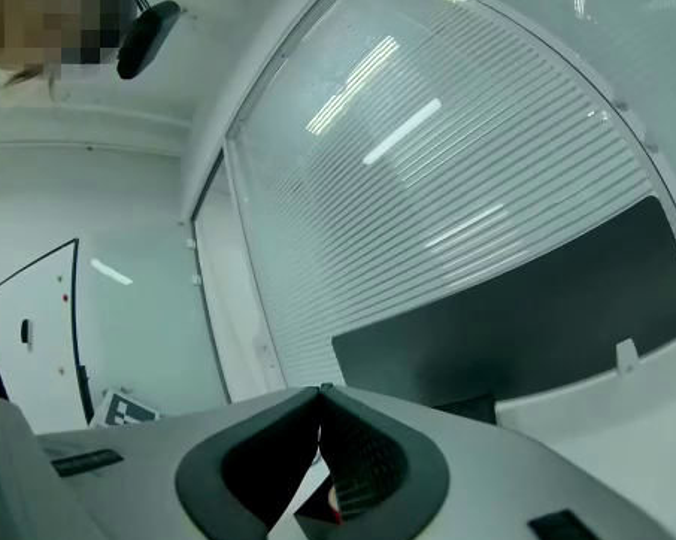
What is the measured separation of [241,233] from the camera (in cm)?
96.5

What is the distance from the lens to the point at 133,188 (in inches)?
54.11

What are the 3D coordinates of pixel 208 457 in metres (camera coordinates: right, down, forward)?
(-0.035, 0.051, 0.045)

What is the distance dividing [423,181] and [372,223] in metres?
0.15

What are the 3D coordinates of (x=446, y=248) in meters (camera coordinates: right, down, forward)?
(0.223, -0.044, 0.439)

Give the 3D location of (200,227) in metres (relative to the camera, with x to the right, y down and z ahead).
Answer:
(-1.024, -0.322, 1.505)

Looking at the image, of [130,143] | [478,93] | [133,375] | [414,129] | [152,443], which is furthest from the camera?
[130,143]

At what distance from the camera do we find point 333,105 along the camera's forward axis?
2.016ft

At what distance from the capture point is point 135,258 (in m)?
1.24

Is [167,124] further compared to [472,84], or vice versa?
[167,124]

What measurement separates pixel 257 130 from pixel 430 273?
982mm

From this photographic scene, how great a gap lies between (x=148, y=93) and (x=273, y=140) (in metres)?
1.71

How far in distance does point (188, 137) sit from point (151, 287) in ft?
4.43

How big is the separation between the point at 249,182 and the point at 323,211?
0.52 meters

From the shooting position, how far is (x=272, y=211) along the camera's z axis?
833 mm

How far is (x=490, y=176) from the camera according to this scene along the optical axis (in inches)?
14.68

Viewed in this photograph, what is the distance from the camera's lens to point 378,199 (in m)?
0.54

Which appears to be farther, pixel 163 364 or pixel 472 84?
pixel 163 364

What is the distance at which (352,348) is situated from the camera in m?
0.56

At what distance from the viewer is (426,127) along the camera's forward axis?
44.3cm

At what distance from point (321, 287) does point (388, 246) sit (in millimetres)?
245

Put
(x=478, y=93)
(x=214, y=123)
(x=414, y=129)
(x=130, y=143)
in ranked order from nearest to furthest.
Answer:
1. (x=478, y=93)
2. (x=414, y=129)
3. (x=214, y=123)
4. (x=130, y=143)

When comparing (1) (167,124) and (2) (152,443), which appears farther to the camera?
(1) (167,124)
